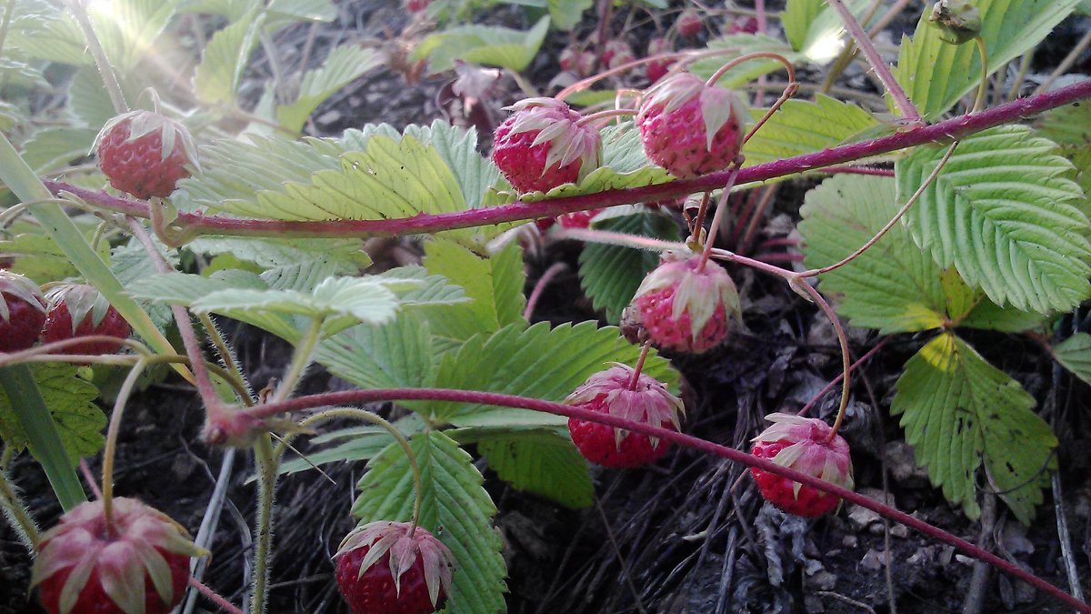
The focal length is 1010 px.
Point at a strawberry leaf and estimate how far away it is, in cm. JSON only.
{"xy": [973, 427], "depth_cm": 14.4}
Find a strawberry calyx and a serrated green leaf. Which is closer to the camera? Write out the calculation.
Strawberry calyx: at (402, 554), depth ~ 11.5 cm
Serrated green leaf: at (535, 367), depth ~ 13.7 cm
Comparison: 11.5 < 13.7
Closer to the camera: strawberry calyx
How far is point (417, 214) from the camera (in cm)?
12.4
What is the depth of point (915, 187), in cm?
12.7
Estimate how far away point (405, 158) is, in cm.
11.9
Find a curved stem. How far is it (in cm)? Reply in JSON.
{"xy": [114, 439], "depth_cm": 9.3}
